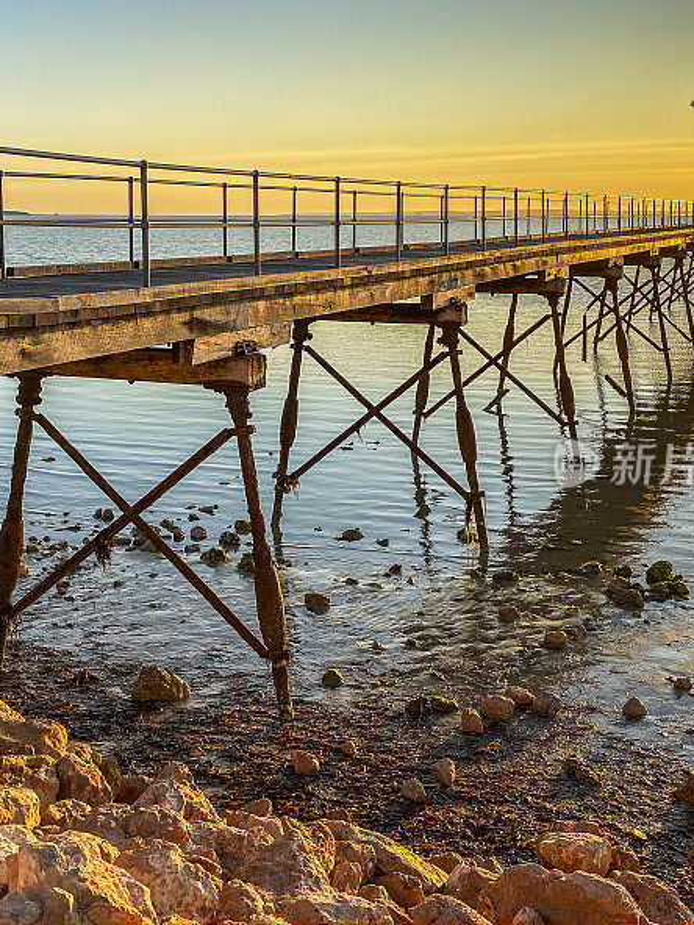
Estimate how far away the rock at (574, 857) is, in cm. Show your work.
Endpoints: (535, 848), (612, 856)
Physical span ≈ 35.6 cm
Span in the image = √((612 - 535)² + (856 - 848)²) = 77 px
Focal length ≈ 1180 px
Distance = focal length · physical span / span in the image = 1180 · 35.6 / 77 = 545.6 cm
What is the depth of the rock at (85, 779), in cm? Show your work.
Endpoints: (58, 792), (113, 792)
Physical span ≈ 27.3 cm
Span in the image = 113 - 58 = 55 px
Distance = focal length · physical span / span in the image = 1180 · 27.3 / 55 = 585.7 cm
